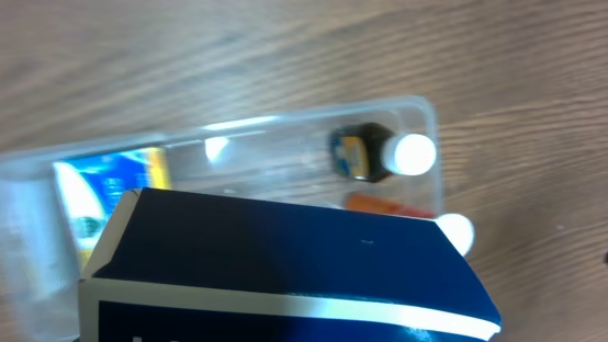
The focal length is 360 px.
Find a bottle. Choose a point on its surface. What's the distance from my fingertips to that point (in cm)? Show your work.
Where the fingertips would meet: pixel (263, 324), depth: about 9.5 cm
Bottle: pixel (376, 154), depth: about 28.5 cm
Ahead = object depth - fingertip depth = 28.5 - 9.5 = 19.0 cm
Right of the fingertips: about 8.9 cm
Down from the fingertips: about -6.9 cm
Total distance = sqrt(ahead^2 + right^2 + down^2) = sqrt(19.0^2 + 8.9^2 + (-6.9)^2) = 22.1 cm
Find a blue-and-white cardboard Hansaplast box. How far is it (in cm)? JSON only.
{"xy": [251, 296], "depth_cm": 5.6}
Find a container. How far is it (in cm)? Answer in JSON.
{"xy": [255, 158], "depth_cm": 34.9}
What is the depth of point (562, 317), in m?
0.466
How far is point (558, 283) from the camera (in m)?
0.456
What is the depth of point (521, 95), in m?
0.403
